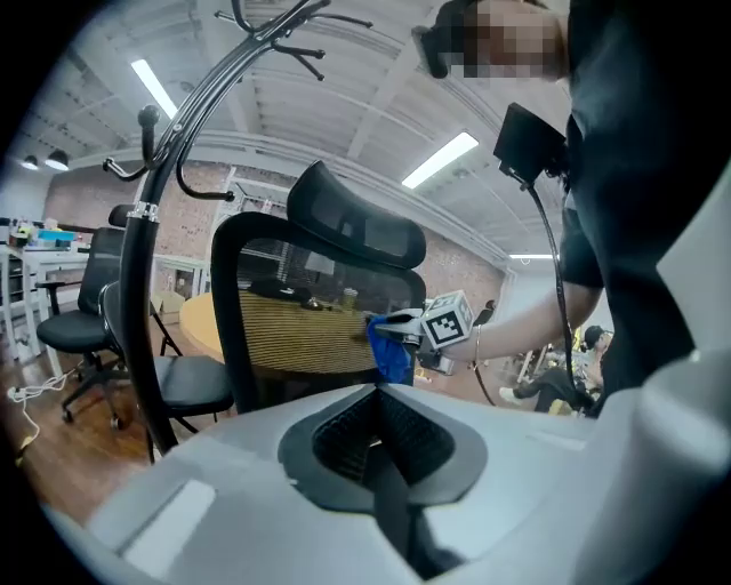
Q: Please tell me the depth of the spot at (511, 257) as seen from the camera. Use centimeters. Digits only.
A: 362.8
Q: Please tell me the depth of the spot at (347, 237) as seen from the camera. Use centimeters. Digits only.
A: 34.1
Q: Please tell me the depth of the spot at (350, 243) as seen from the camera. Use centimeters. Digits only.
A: 34.8
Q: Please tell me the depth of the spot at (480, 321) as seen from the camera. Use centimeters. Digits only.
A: 280.9
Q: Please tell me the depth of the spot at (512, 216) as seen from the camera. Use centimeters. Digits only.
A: 246.0
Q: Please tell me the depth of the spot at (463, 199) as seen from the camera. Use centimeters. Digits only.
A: 258.7
